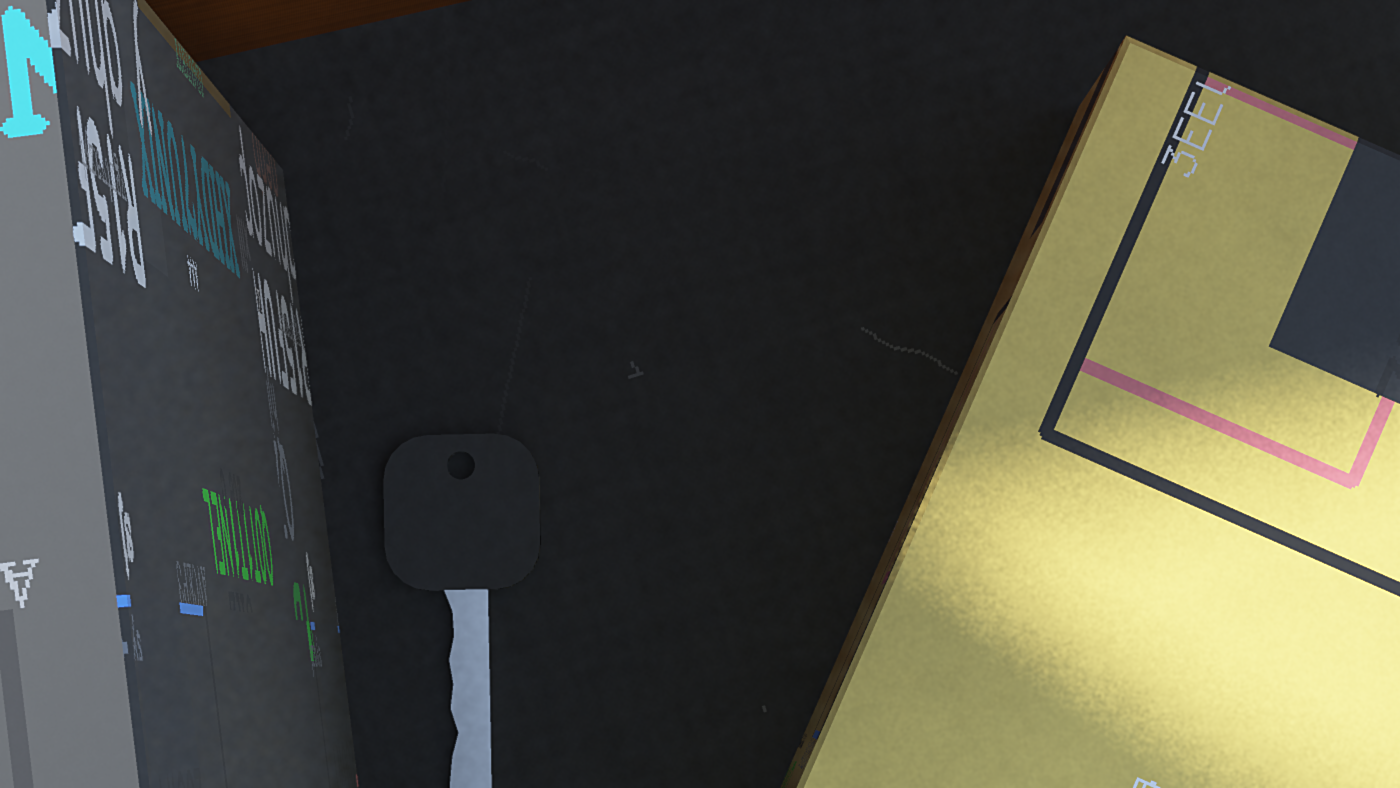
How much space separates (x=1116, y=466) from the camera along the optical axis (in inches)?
20.40

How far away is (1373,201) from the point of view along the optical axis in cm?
52.1

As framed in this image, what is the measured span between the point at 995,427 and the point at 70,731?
0.182 meters

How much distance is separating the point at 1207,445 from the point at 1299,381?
0.014 meters

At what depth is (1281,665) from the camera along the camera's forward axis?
0.516 m

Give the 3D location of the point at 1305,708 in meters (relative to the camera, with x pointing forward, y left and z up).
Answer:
(0.516, -0.076, -0.040)

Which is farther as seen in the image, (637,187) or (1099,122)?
(637,187)

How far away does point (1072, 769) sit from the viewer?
0.516 m

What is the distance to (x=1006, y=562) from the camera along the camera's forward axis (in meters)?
0.517

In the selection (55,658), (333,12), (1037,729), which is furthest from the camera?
(333,12)

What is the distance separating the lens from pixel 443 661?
0.582 meters

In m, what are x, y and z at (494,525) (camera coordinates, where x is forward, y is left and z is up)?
(0.581, 0.029, -0.019)

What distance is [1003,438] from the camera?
0.518 metres

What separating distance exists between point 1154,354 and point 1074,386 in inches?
0.43

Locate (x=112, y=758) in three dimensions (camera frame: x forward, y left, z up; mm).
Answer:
(364, 52, -32)

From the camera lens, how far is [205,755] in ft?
1.338

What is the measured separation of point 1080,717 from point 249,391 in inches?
4.40

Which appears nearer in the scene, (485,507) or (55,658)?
(55,658)

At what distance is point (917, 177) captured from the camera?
0.587m

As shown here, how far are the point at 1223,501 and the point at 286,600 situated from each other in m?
0.118

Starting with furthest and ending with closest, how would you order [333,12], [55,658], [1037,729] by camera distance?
[333,12], [1037,729], [55,658]

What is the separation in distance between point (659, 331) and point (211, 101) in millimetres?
107
